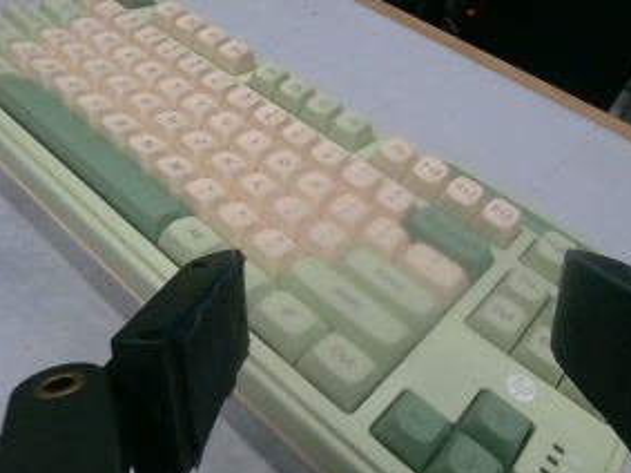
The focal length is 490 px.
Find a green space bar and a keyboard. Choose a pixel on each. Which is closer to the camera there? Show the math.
Green space bar: pixel (141, 201), depth ≈ 17.9 cm
Keyboard: pixel (183, 150), depth ≈ 20.8 cm
Compare the depths: 17.9 < 20.8
Answer: green space bar
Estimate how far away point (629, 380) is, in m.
0.08
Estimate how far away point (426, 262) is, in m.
0.19
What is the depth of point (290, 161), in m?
0.21
